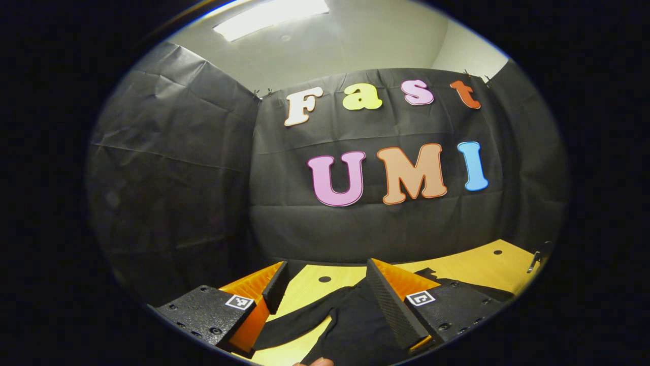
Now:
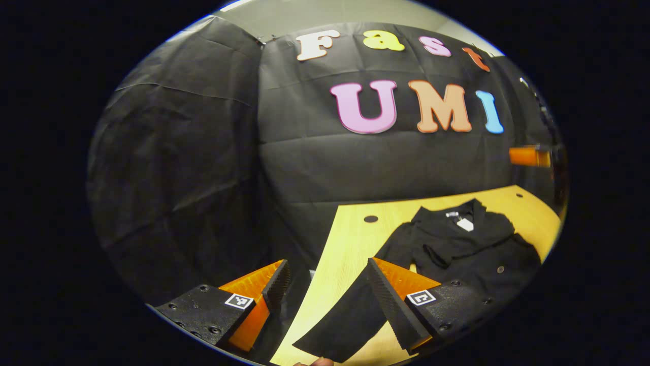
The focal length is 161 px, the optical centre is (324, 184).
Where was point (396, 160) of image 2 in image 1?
[361, 230]
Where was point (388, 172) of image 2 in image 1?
[353, 241]
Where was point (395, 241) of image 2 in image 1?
[327, 300]
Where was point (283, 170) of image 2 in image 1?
[266, 230]
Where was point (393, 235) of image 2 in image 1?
[329, 295]
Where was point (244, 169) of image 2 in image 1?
[233, 226]
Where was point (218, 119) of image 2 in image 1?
[212, 186]
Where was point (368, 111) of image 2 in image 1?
[338, 185]
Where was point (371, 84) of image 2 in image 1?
[343, 156]
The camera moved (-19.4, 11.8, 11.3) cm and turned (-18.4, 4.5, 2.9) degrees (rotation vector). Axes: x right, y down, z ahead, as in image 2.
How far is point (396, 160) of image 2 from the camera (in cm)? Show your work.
In image 1: (361, 230)
Lens distortion: too large to triangulate
Depth by eye ≈ 65.3 cm
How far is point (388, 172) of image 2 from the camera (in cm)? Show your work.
In image 1: (353, 241)
Lens distortion: too large to triangulate
Depth by eye ≈ 67.5 cm
